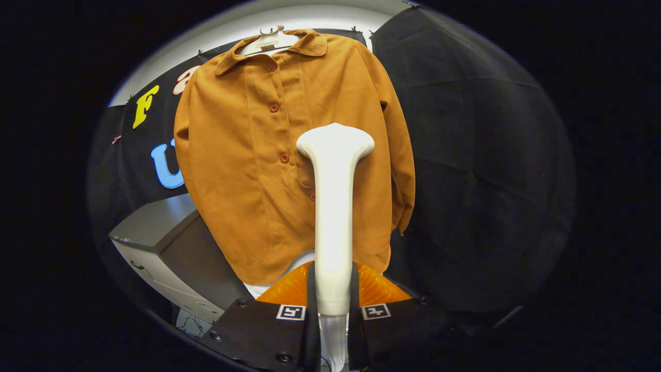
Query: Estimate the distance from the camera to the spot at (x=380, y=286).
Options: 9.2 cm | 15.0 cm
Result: 9.2 cm
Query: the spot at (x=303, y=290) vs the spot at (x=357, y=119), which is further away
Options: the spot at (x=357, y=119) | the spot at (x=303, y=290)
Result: the spot at (x=357, y=119)
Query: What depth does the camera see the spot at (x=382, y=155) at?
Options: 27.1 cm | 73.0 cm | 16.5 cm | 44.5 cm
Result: 27.1 cm
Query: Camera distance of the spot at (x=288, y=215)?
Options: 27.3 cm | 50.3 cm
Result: 27.3 cm
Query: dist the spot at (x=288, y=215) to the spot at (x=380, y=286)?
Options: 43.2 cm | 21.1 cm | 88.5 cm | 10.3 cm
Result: 21.1 cm
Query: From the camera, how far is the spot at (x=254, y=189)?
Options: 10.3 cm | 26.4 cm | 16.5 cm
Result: 26.4 cm
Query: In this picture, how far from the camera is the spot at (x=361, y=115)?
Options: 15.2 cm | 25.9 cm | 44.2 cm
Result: 25.9 cm
